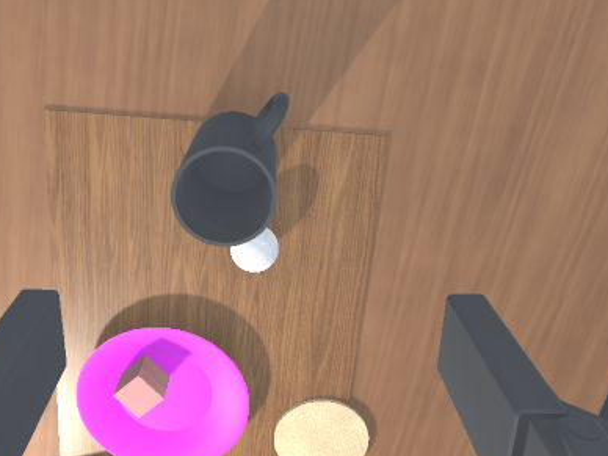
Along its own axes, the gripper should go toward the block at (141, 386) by four inches to the left and ten inches down.
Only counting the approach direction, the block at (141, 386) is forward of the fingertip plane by thirteen inches.
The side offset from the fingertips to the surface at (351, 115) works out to three inches to the right.
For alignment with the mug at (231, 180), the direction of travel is left.
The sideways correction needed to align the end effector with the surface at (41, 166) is seven inches to the left.
